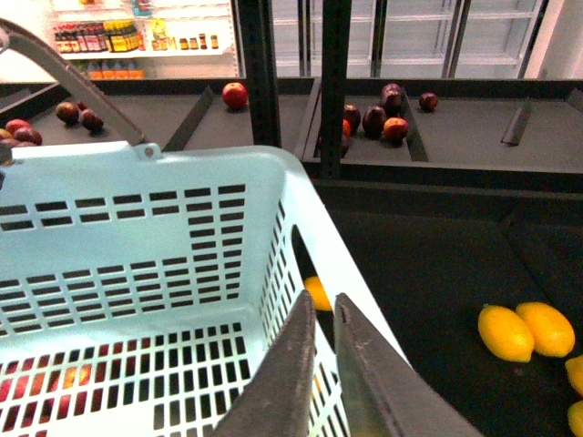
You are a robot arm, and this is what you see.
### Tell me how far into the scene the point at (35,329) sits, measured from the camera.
I'd say 36.5 cm.

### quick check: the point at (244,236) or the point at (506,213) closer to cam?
Should be the point at (244,236).

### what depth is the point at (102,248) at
Depth: 33.1 cm.

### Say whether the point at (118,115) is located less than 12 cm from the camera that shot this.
no

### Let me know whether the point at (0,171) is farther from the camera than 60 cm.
no

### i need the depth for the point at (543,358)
53.4 cm or so.

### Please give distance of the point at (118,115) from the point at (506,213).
About 79.7 cm apart.

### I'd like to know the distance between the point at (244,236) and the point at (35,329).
roughly 23.3 cm

